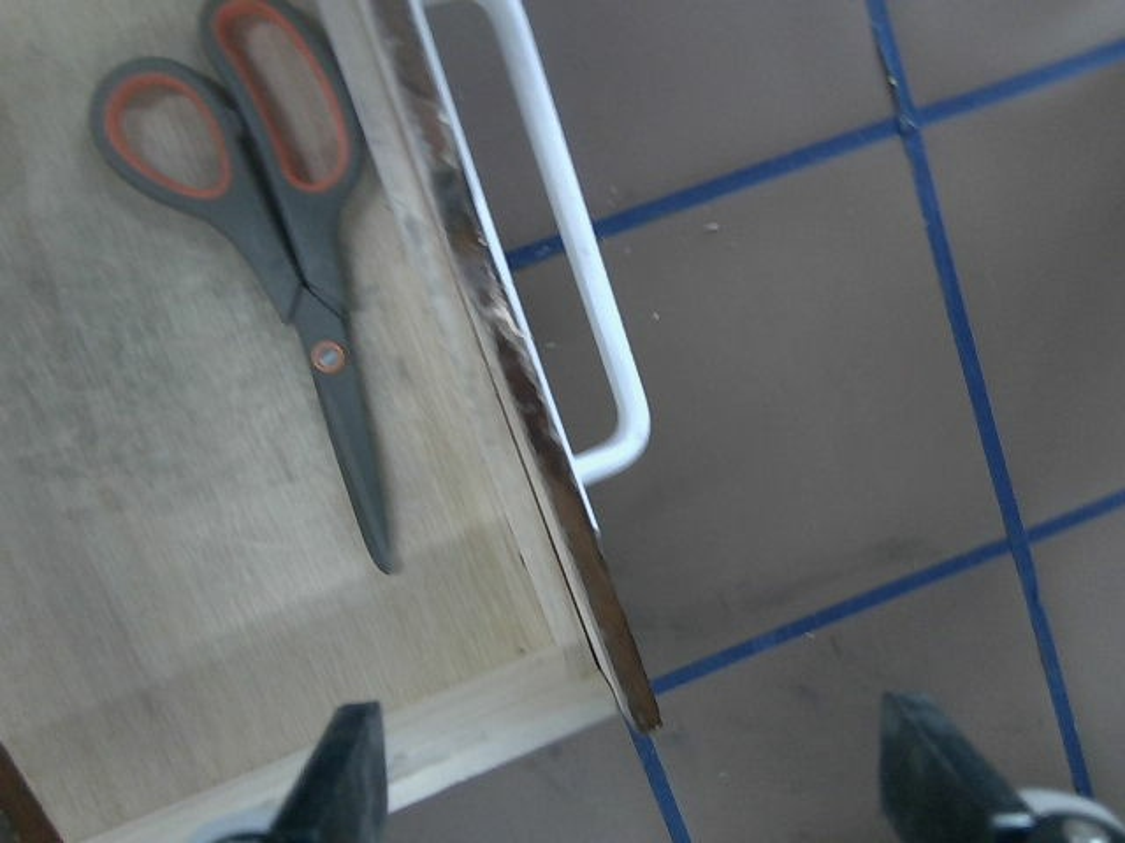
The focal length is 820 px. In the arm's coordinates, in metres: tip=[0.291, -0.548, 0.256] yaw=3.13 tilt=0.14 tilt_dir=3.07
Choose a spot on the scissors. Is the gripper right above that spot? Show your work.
Scissors: at (275, 209)
Spot straight below the gripper: (566, 578)
Gap right in the picture ~ -0.089 m
Gap up in the picture ~ 0.118 m
Picture right, in the arm's axes = (cos(yaw), sin(yaw)) = (cos(3.13), sin(3.13)) = (-1.000, 0.012)
Picture up, in the arm's axes = (-sin(yaw), cos(yaw)) = (-0.012, -1.000)
Move = gap right * picture right + gap up * picture up = -0.089 * (-1.000, 0.012) + 0.118 * (-0.012, -1.000) = (0.088, -0.119) m
New position = tip + move = (0.291, -0.548) + (0.088, -0.119) = (0.379, -0.667) m
Length of the move = sqrt(0.088**2 + (-0.119)**2) = 0.148 m
Lined up (within 0.02 m)? 0.148 >= 0.02, so no
